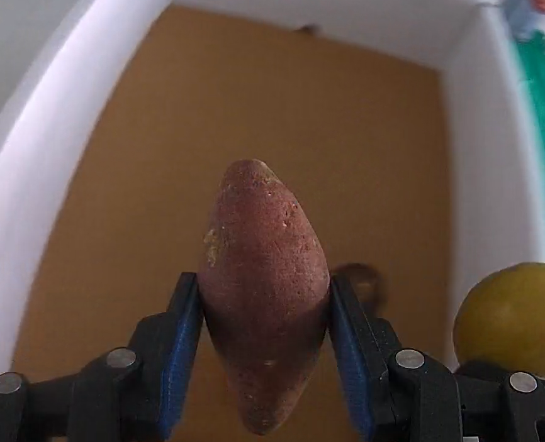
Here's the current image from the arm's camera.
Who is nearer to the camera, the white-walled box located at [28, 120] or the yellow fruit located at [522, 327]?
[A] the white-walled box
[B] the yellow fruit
B
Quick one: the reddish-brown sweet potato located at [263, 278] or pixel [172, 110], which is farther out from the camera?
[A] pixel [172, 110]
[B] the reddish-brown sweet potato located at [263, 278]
A
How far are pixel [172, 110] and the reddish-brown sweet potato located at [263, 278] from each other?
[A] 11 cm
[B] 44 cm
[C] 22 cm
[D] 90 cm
C
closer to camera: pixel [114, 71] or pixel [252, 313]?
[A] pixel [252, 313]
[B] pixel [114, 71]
A
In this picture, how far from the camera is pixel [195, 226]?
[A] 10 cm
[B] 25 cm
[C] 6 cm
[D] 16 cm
B
